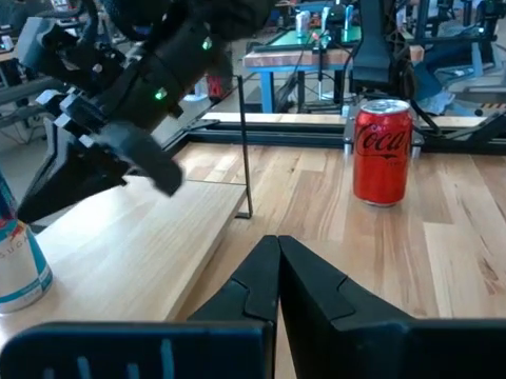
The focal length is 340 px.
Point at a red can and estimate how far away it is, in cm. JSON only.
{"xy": [383, 140], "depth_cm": 38.7}
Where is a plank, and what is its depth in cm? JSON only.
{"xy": [130, 246], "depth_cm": 33.7}
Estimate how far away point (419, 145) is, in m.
0.543
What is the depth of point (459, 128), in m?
0.585
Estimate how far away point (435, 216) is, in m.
0.409
